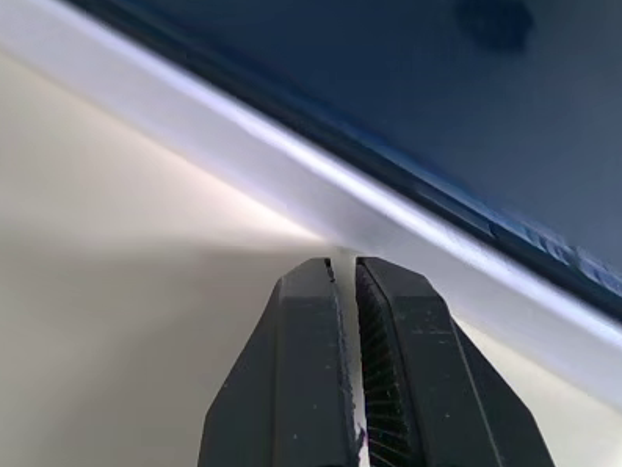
How far apart are point x=466, y=270 and point x=287, y=354 in real space, point to point? Round it. 4 centimeters
How much farther from the viewer is point x=599, y=328 than point x=287, y=354? Round it. 3 centimeters
What's the camera depth reading for point x=403, y=151? Round it. 9 centimeters
Let me know the depth of point x=384, y=311. Round it. 8 centimeters
distance from camera to point x=466, y=270? Round it. 9 centimeters
